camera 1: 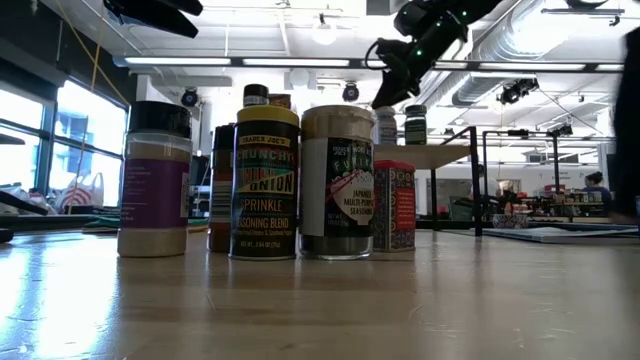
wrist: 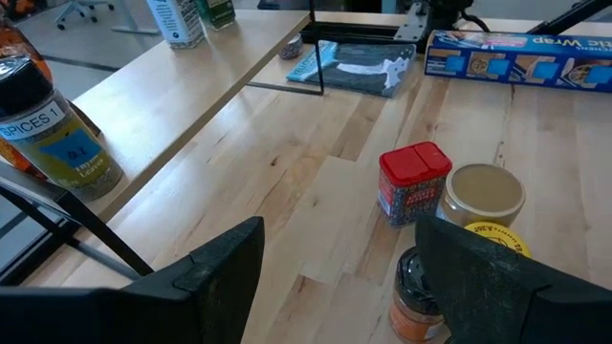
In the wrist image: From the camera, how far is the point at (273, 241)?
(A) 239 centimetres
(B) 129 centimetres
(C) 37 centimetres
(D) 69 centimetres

C

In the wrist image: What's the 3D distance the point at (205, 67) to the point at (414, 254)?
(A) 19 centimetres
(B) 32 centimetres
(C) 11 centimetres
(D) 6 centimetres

B

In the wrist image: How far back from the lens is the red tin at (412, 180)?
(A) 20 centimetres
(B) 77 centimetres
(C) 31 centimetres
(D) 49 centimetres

C

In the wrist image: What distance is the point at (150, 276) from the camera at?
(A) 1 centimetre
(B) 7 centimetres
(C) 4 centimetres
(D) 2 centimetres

B

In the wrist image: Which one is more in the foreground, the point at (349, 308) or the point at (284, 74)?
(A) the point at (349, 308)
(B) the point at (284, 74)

A

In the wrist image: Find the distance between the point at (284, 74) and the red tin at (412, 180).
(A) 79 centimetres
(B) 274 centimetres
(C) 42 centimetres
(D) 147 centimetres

C

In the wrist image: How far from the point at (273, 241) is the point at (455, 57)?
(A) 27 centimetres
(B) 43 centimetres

B

